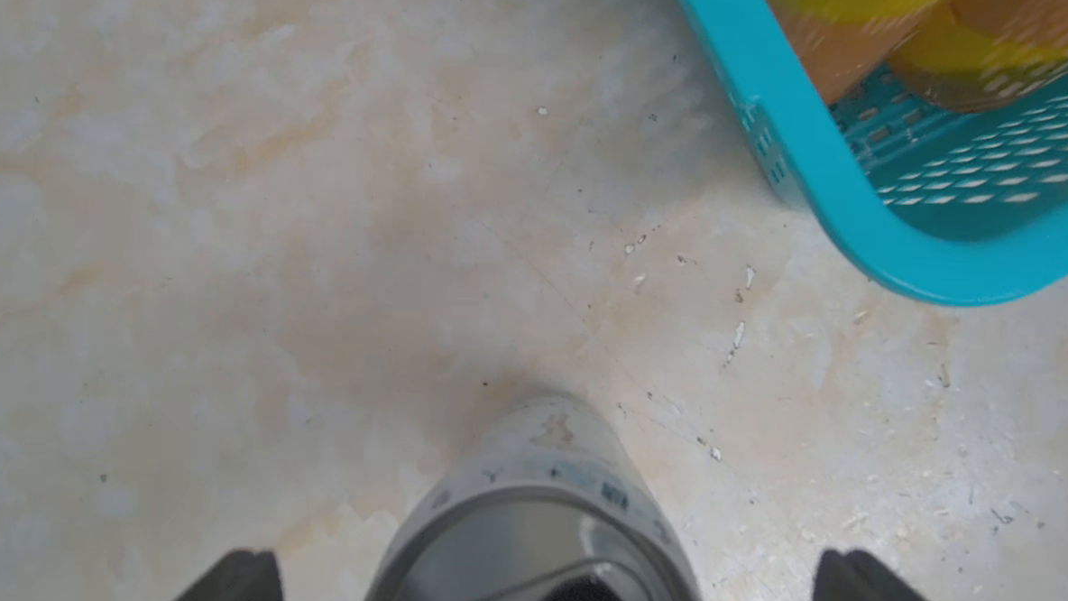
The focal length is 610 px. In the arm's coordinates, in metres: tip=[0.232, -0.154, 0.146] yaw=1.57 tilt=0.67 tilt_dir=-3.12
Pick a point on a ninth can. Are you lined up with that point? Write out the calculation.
Ninth can: at (532, 588)
Going straight down, the gripper lands at: (527, 563)
Gap right in the picture ~ 0.001 m
Gap up in the picture ~ -0.002 m
Picture right, in the arm's axes = (cos(yaw), sin(yaw)) = (cos(1.57), sin(1.57)) = (0.001, 1.000)
Picture up, in the arm's axes = (-sin(yaw), cos(yaw)) = (-1.000, 0.001)
Move = gap right * picture right + gap up * picture up = 0.001 * (0.001, 1.000) + (-0.002) * (-1.000, 0.001) = (0.002, 0.001) m
Target = tip + move = (0.232, -0.154) + (0.002, 0.001) = (0.234, -0.153) m
Length of the move = sqrt(0.002**2 + 0.001**2) = 0.002 m
Lined up (within 0.02 m)? 0.002 < 0.02, so yes
